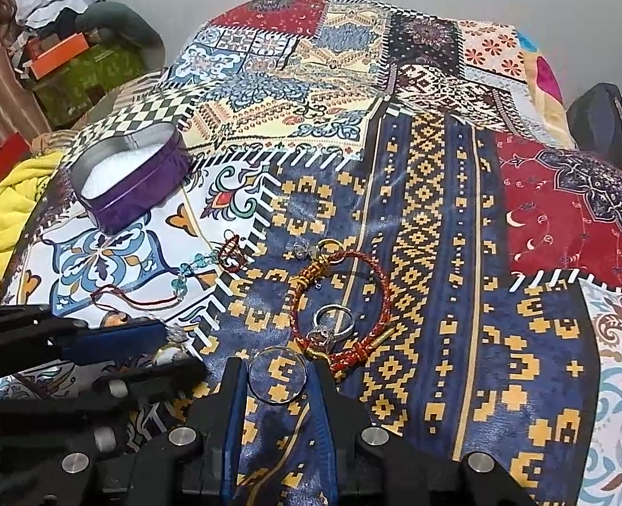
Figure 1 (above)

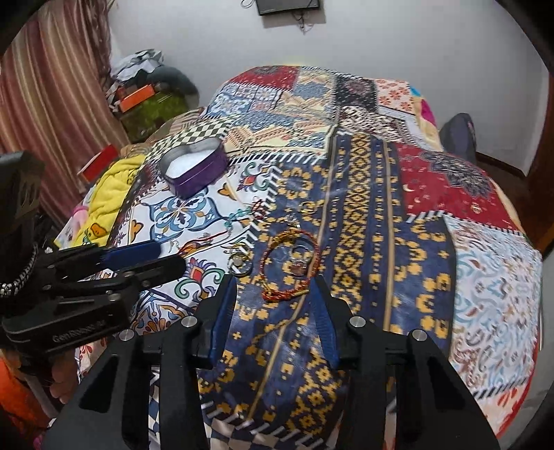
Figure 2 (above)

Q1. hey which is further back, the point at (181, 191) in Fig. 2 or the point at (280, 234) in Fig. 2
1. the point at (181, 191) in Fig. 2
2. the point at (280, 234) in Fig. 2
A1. 1. the point at (181, 191) in Fig. 2

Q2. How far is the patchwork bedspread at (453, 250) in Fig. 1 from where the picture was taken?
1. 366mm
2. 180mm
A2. 2. 180mm

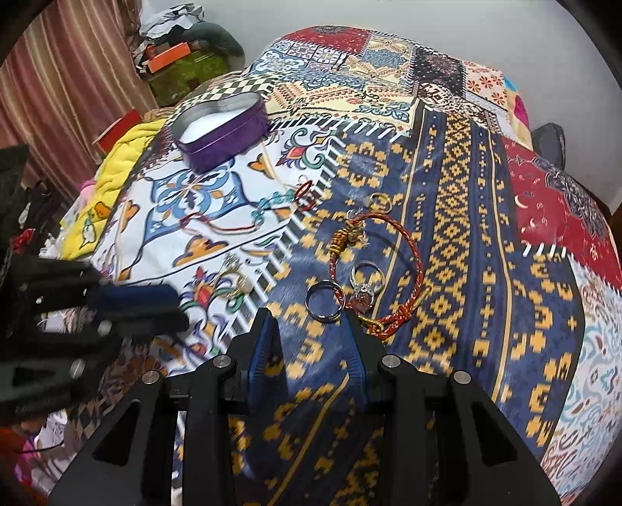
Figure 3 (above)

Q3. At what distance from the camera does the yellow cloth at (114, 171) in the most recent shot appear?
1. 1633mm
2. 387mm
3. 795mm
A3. 2. 387mm

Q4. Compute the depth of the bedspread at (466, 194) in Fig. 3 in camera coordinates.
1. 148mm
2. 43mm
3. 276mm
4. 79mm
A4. 1. 148mm

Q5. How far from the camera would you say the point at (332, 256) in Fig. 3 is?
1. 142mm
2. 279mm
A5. 1. 142mm

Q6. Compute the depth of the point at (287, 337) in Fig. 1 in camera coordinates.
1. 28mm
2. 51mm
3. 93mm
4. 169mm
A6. 4. 169mm

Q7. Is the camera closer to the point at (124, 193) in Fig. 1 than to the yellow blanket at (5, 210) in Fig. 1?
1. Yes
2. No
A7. 1. Yes

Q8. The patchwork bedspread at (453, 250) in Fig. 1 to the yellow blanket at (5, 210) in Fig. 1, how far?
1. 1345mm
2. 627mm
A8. 2. 627mm

